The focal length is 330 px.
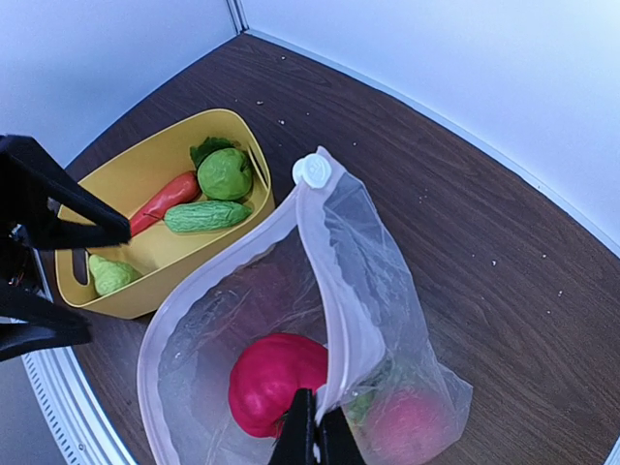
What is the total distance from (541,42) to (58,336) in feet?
1.71

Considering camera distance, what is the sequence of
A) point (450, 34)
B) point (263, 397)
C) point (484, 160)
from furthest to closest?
point (484, 160) > point (450, 34) > point (263, 397)

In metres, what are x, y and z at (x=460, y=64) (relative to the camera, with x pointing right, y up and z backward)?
(0.223, 0.254, -0.425)

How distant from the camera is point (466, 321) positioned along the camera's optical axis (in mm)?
369

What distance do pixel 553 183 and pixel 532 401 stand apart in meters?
0.33

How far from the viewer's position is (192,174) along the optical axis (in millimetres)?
481

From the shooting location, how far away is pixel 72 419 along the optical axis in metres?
0.35

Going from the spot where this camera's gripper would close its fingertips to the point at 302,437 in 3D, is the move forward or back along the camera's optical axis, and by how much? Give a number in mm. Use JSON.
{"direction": "back", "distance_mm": 25}

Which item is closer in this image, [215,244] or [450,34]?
[215,244]

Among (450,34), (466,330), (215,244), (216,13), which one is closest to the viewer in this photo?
(215,244)

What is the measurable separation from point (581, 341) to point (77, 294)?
67.3 cm

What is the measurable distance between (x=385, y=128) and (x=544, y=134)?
0.26 metres

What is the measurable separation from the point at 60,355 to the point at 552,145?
840mm

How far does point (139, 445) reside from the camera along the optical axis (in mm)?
335

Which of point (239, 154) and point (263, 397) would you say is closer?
point (263, 397)

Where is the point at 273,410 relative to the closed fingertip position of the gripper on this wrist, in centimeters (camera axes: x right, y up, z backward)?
(-2.6, -5.3, -8.4)

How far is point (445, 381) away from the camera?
340 millimetres

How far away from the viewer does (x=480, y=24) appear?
350 millimetres

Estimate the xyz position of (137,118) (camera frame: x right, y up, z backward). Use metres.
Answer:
(-0.395, 0.248, -0.629)

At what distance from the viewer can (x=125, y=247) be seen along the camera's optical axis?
1.551ft

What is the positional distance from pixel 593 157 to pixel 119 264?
68.2cm

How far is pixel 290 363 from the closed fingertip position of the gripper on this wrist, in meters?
0.10

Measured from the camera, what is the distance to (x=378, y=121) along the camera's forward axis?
1.739 feet

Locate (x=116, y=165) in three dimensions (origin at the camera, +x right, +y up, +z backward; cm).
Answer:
(-29.3, 9.7, -42.0)

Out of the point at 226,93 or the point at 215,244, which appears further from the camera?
the point at 226,93

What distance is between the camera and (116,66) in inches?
23.60

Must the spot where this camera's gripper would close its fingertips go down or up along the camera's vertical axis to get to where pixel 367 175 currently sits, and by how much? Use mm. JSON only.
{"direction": "up", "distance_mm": 136}
